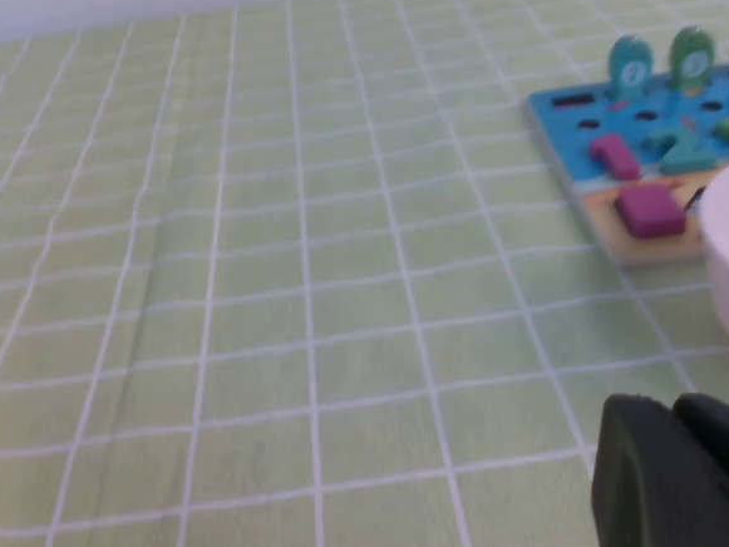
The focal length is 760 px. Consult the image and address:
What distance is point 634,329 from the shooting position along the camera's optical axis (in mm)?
317

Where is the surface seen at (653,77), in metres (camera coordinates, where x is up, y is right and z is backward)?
(0.123, 0.180, -0.481)

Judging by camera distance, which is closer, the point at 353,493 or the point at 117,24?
the point at 353,493

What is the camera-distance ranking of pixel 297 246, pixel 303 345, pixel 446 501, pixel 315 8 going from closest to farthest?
pixel 446 501 < pixel 303 345 < pixel 297 246 < pixel 315 8

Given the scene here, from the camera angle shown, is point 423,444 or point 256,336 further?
point 256,336

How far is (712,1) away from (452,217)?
330 mm

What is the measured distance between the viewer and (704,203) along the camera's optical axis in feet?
0.99

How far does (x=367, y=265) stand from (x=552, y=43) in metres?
0.28

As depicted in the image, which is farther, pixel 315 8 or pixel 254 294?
pixel 315 8

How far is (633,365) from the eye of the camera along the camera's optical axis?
301mm

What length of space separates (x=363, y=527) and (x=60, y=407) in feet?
0.48

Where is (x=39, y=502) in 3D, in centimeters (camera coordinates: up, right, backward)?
(-8.5, -12.1, -28.6)

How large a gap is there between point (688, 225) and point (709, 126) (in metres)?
0.10

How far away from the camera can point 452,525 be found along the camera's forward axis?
0.26 metres

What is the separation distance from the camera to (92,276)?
40.0cm

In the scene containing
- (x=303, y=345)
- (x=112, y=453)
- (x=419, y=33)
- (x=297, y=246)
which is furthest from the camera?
(x=419, y=33)

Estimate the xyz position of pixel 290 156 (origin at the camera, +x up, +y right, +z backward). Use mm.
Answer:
(73, -46, -477)

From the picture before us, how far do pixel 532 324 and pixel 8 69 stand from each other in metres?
0.54

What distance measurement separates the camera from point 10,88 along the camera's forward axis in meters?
0.63

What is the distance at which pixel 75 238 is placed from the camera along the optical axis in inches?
17.00

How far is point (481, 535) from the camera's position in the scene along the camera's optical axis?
25.0 cm

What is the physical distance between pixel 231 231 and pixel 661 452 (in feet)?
1.14

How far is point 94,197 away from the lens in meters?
0.47
